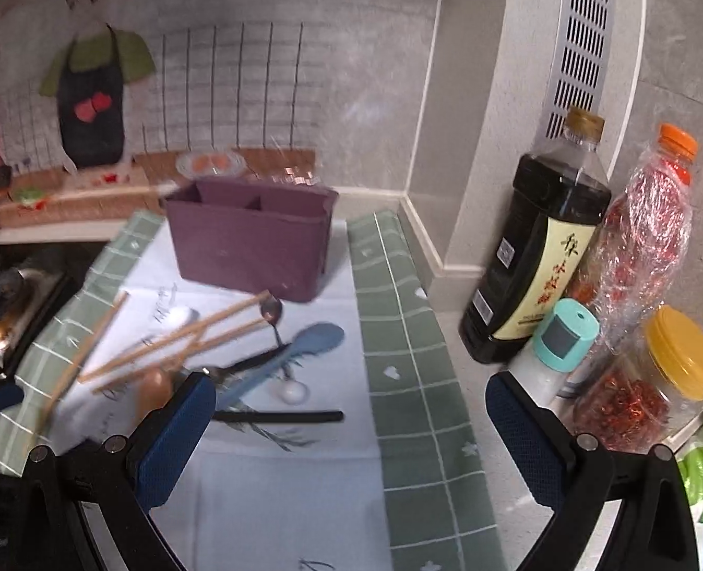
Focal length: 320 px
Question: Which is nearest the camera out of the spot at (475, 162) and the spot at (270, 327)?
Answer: The spot at (475, 162), I think.

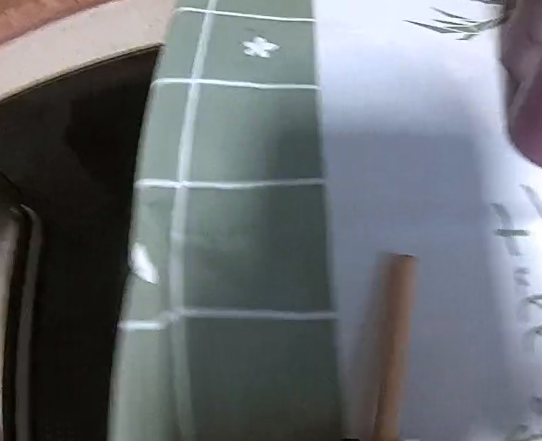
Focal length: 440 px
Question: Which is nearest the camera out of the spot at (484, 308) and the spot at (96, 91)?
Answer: The spot at (484, 308), I think.

